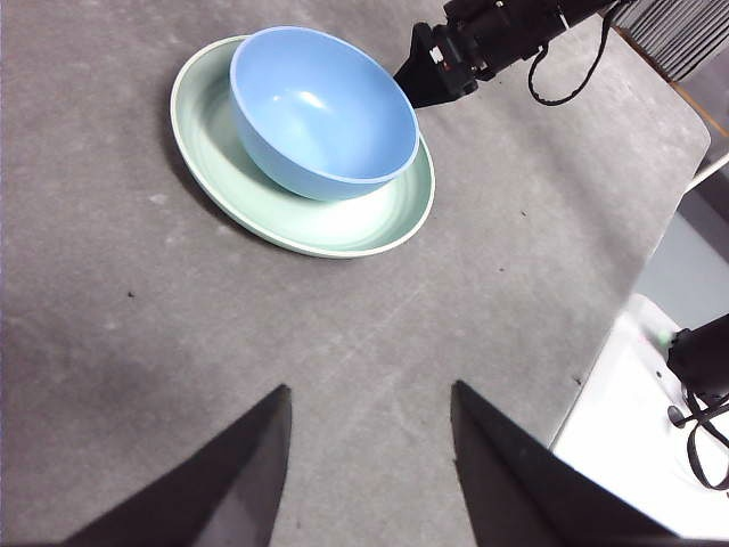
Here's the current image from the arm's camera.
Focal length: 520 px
What is the separation between the fingertips and the blue bowl at column 327, row 124?
About 32.9 cm.
What is the separation between the fingertips and the green plate at column 368, row 225?
About 27.6 cm.
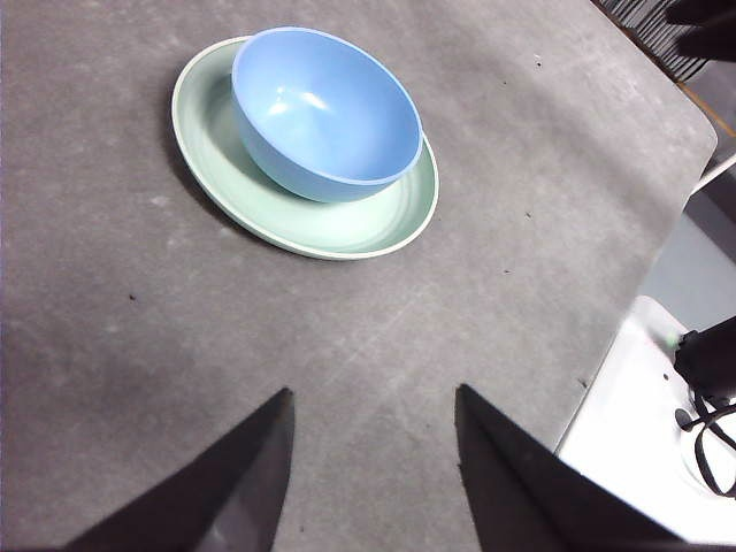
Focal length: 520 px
What is the separation between the fingertips and the green plate at column 372, row 227?
About 27.7 cm.
What is the separation between the fingertips and the blue bowl at column 330, row 125?
About 33.0 cm.
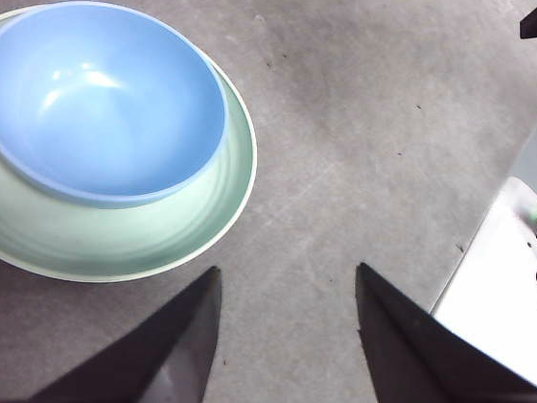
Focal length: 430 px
What is the separation between the fingertips and the blue bowl at column 103, row 105?
About 22.6 cm.
What is the separation between the fingertips and the green plate at column 49, row 235?
About 17.0 cm.
